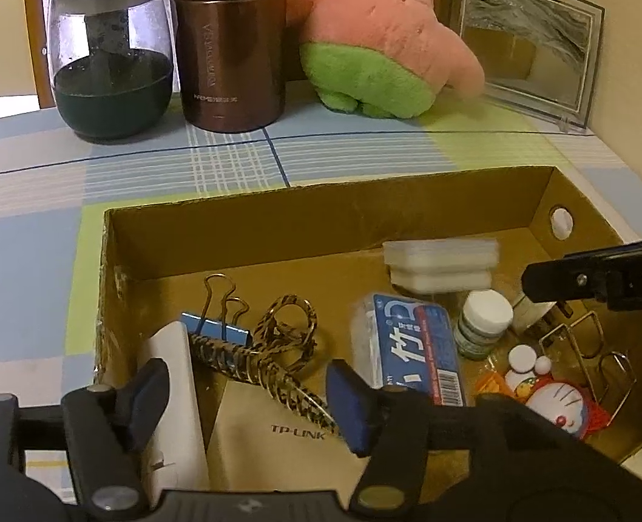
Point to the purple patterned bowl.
Purple patterned bowl not visible.
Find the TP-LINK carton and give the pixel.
(x=280, y=444)
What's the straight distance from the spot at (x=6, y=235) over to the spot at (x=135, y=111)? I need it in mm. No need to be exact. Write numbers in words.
One hundred seventy-two millimetres.
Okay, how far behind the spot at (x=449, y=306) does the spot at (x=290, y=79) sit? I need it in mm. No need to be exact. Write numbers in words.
Two hundred three millimetres.
